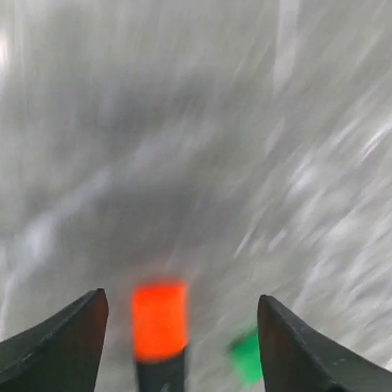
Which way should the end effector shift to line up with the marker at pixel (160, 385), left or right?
From what I can see, left.

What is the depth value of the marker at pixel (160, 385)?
Approximately 211mm.

